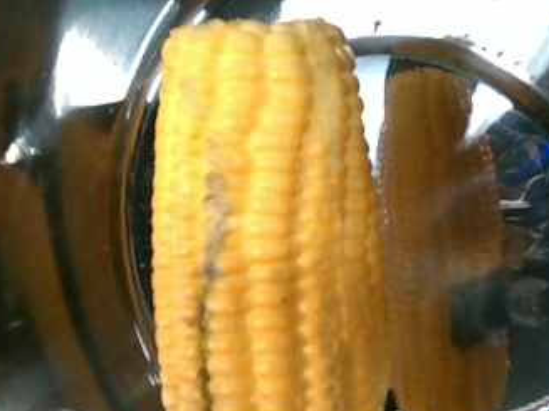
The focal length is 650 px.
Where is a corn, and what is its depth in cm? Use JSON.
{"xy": [266, 215], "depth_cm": 11.5}
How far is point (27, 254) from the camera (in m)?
0.199
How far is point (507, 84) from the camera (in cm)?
15.7
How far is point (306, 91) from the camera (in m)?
0.117
